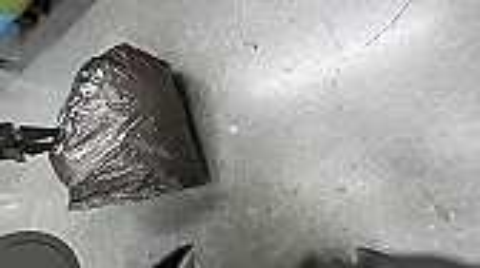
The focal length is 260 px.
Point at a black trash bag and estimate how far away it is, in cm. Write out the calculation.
Position in the image: (127, 158)
Edge pixels: (93, 60), (139, 198)
Span in the image = √((139 - 93)² + (198 - 60)²) = 145 px
Physical span ≈ 27.6 cm
Depth = focal length × physical span / span in the image = 260 × 27.6 / 145 = 49.5 cm
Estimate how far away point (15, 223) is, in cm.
117.9
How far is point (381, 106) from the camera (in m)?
0.395
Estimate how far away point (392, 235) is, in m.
0.378
